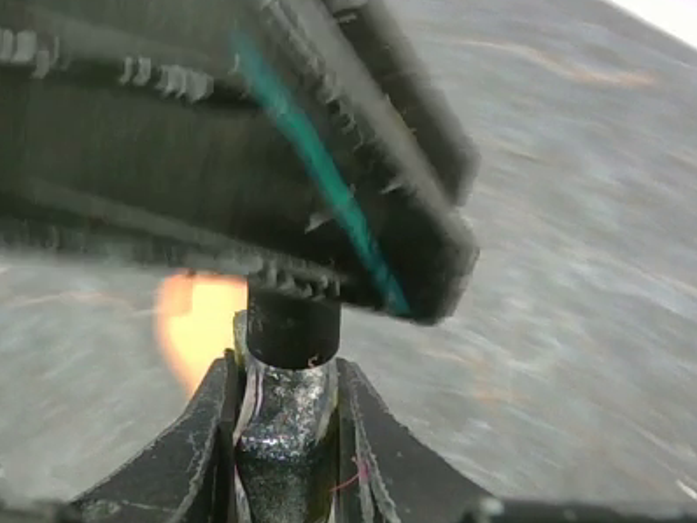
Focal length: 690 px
Prompt: depth from camera for point (172,516)
I need it in millimeters.
Response: 71 mm

Prompt: How far is point (457,58) to point (337,214)? I need it in millimeters.
Response: 628 mm

Prompt: Kindly provide the distance between point (650,158) and point (563,410). I need it in millimeters.
Response: 252 mm

